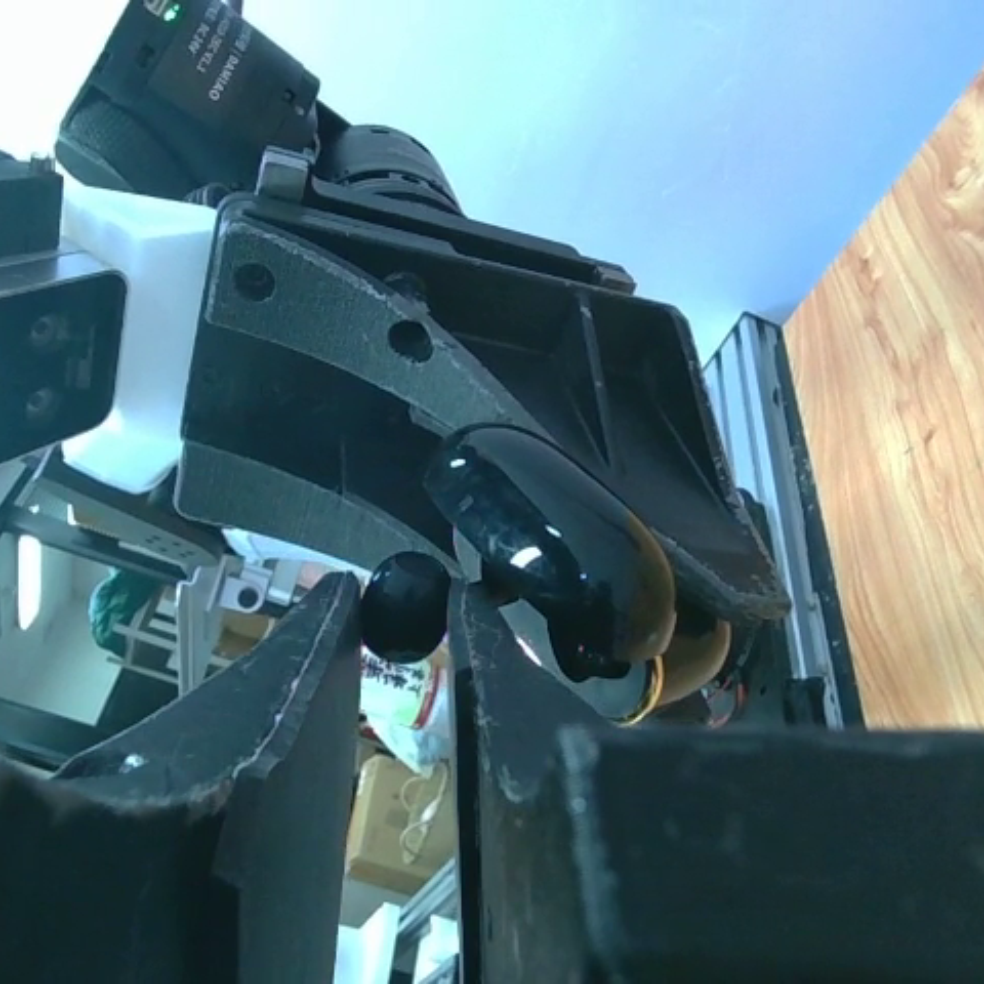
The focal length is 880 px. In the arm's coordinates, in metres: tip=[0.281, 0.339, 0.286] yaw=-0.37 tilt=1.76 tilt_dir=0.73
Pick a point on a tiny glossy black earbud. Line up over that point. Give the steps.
Tiny glossy black earbud: pixel (566, 548)
Going straight down, the gripper lands: right of the picture
Error right in the picture ≈ 0.023 m, after correcting for the viewing angle (in raw pixels, the point is left of the landing spot)
Error up in the picture ≈ -0.012 m
Picture right, in the arm's axes = (cos(yaw), sin(yaw)) = (cos(-0.37), sin(-0.37)) = (0.932, -0.362)
Picture up, in the arm's axes = (-sin(yaw), cos(yaw)) = (0.362, 0.932)
Move = error right · picture right + error up · picture up = 0.023 · (0.932, -0.362) + (-0.012) · (0.362, 0.932) = (0.017, -0.020) m
New position = tip + move = (0.281, 0.339) + (0.017, -0.020) = (0.298, 0.319) m
Length of the move = √(0.017² + (-0.020)²) = 0.026 m
Already lined up (within 0.02 m)? 0.026 ≥ 0.02, so no
